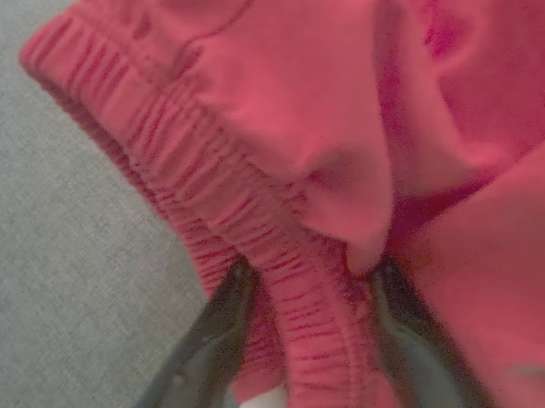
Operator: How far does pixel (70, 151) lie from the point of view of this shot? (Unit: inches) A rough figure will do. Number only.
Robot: 7
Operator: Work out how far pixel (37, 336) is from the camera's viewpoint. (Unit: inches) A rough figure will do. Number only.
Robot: 5
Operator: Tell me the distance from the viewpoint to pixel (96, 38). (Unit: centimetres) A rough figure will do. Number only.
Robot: 9
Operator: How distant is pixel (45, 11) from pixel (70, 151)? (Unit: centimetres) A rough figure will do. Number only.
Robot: 14
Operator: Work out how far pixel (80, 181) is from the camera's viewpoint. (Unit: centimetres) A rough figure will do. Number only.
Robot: 17
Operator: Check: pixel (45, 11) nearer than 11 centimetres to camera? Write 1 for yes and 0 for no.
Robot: 0
